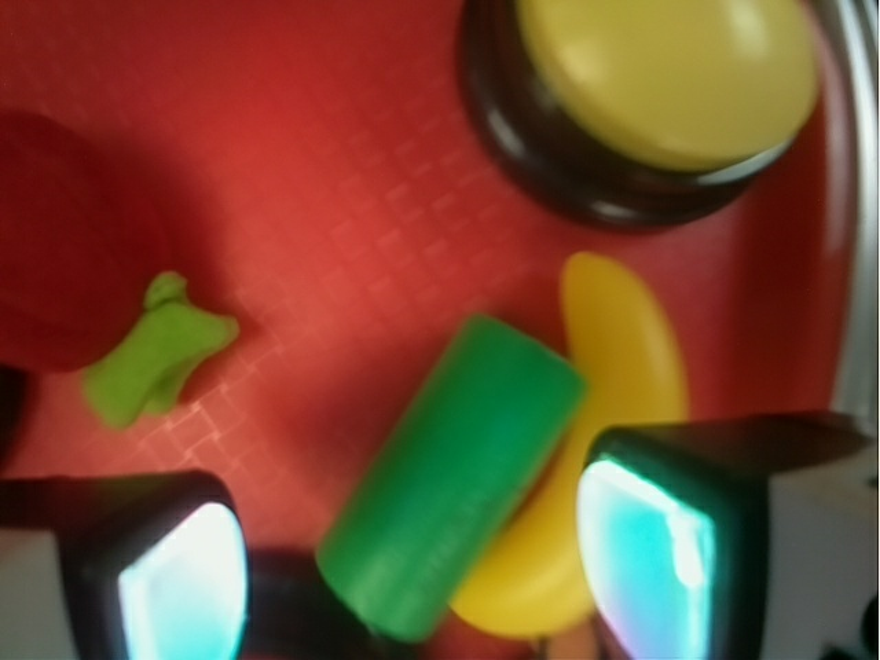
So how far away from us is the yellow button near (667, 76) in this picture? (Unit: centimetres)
About 8.2 centimetres

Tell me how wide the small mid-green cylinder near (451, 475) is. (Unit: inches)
About 1.1 inches

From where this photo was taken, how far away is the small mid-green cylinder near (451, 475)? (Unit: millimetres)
About 86 millimetres

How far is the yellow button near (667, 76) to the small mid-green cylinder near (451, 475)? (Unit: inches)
About 3.4 inches

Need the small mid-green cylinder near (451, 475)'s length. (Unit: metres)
About 0.062 metres

